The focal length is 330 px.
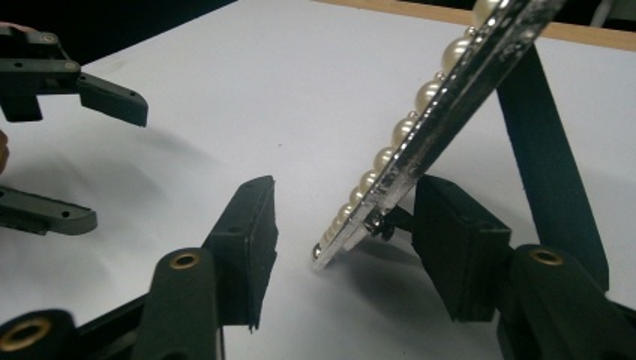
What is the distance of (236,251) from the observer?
70mm

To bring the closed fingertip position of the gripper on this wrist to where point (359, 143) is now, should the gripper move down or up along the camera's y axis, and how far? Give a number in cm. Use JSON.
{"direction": "up", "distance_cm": 3.4}

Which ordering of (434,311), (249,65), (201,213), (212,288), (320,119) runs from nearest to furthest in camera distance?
(212,288) → (434,311) → (201,213) → (320,119) → (249,65)

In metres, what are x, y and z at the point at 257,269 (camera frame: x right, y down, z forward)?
(-0.014, 0.021, 0.077)

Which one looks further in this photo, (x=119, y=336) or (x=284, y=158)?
(x=284, y=158)

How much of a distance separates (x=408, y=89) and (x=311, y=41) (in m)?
0.137

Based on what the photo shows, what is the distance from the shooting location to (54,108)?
30.4cm

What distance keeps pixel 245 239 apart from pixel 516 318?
5.8 cm

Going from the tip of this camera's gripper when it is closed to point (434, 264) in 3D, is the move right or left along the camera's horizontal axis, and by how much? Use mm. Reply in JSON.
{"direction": "right", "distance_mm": 22}

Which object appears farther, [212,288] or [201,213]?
[201,213]

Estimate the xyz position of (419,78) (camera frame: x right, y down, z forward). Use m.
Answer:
(0.087, -0.087, 0.275)

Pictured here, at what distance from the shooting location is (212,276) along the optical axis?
0.062 m

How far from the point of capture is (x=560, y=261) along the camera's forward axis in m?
0.063

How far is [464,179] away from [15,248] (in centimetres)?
27.4

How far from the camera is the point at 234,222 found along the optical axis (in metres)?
0.075

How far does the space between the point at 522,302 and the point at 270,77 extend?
28.2 centimetres

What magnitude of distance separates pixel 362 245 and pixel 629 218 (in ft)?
0.461

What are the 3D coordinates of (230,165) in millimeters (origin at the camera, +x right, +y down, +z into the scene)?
(-60, -10, 225)

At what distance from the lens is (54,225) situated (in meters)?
0.156

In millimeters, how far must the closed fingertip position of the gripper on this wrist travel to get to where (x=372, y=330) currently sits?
68

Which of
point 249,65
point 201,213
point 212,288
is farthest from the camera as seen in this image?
point 249,65

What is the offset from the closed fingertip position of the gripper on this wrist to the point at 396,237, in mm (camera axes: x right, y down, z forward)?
(34, 22, 63)

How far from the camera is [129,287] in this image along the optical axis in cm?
17.0

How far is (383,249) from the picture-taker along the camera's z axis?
17.1 centimetres

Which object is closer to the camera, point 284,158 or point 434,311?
point 434,311

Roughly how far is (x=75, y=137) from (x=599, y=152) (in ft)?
1.268

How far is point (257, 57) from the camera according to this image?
33.3cm
